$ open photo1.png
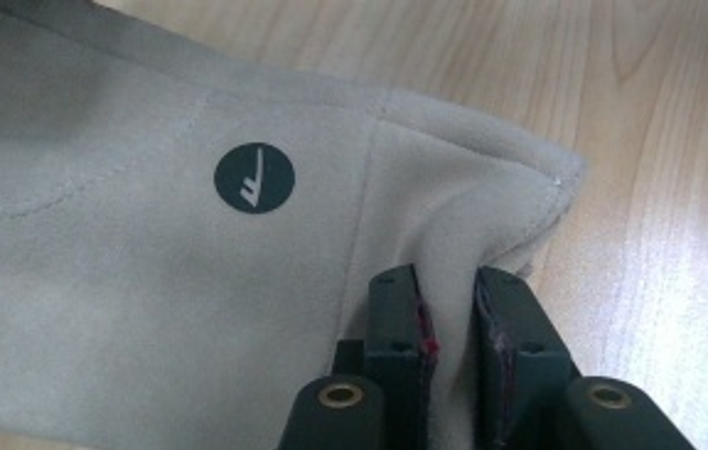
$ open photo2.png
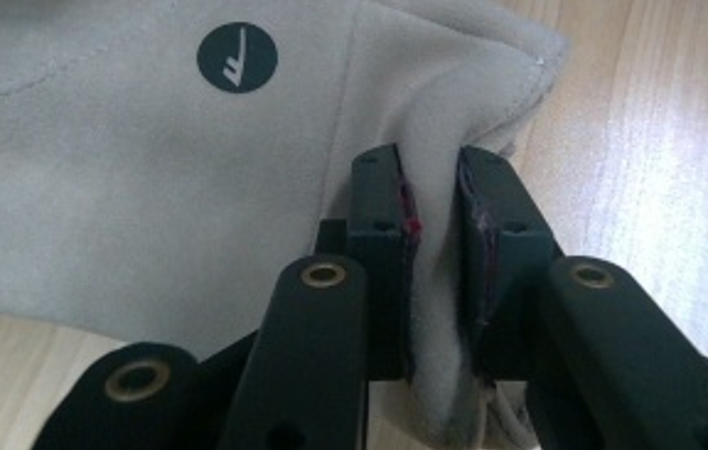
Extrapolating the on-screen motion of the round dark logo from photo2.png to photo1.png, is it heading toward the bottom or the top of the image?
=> the bottom
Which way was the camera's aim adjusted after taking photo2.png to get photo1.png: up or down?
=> up
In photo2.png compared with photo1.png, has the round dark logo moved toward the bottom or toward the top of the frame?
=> toward the top
